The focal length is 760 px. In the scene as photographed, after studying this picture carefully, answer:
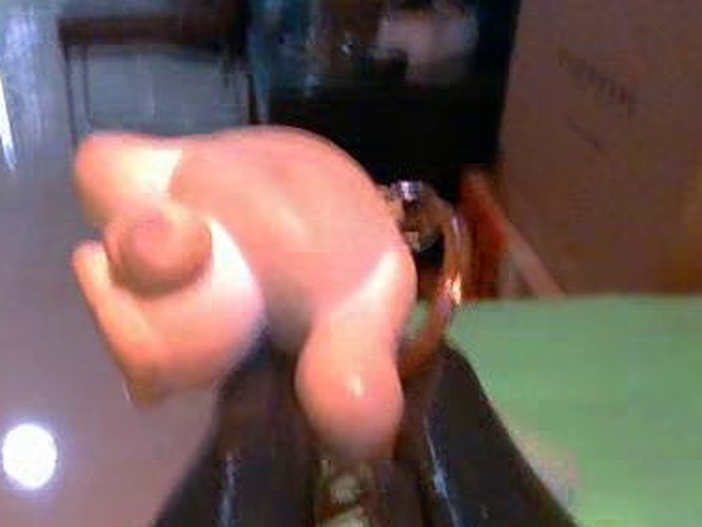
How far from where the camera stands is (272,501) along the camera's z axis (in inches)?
2.56

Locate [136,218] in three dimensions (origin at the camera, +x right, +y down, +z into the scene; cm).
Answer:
(-2.6, -0.5, 8.9)

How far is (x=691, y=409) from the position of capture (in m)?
0.431

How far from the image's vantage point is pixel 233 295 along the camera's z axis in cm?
8.8

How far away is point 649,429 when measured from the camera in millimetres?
413

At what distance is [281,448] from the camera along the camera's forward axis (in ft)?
0.232

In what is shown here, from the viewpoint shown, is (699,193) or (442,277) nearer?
(442,277)

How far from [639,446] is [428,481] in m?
0.372

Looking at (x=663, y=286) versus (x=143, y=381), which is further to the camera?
(x=663, y=286)

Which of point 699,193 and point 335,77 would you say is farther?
point 335,77

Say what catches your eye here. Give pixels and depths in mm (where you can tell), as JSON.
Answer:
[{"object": "metal key ring", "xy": [429, 264]}, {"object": "pale pink charm", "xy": [244, 277], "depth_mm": 89}]

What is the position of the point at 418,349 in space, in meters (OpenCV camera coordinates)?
(0.007, 0.010, 0.083)

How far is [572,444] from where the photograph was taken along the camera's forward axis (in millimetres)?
399

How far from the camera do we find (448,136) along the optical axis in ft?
2.886

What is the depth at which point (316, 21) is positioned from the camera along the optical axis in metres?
1.054

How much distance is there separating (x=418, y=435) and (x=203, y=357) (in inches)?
1.12

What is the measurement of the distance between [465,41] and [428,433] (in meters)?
0.910
